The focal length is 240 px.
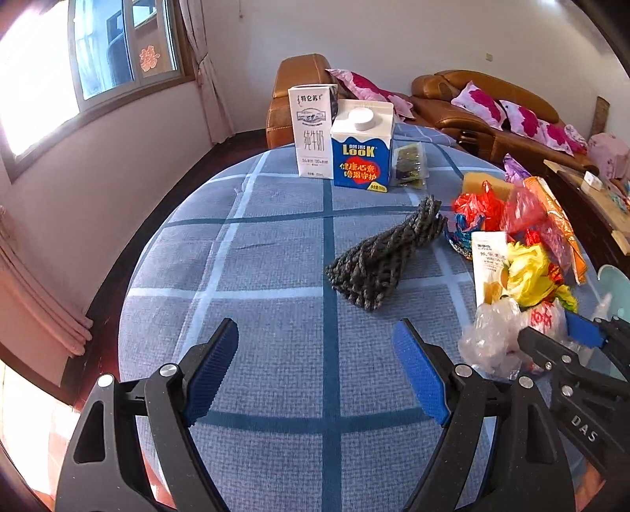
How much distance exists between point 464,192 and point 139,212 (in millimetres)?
1656

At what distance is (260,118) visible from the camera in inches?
85.42

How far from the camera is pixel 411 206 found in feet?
0.871

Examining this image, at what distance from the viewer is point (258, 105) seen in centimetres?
205.9

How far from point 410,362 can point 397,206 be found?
211 mm

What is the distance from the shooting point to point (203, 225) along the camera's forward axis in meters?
0.264

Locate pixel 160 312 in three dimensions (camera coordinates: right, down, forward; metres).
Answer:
(-0.135, 0.046, 0.179)

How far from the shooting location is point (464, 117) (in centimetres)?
127.8

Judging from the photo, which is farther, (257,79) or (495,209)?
(257,79)

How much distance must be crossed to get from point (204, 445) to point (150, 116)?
1.877 meters

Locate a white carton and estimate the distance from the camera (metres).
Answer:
[313, 132], 0.282 metres

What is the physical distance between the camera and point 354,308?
18.1 centimetres

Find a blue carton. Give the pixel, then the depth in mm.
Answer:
(362,146), 261 mm

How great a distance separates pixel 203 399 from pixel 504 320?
16.9 centimetres

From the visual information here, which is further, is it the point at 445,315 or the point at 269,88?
the point at 269,88

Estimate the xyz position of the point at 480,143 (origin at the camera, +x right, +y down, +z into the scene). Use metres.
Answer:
(1.218, -0.855, 1.336)

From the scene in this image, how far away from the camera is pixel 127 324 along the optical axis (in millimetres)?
168

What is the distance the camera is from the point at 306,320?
176 mm

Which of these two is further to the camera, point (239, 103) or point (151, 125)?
point (239, 103)
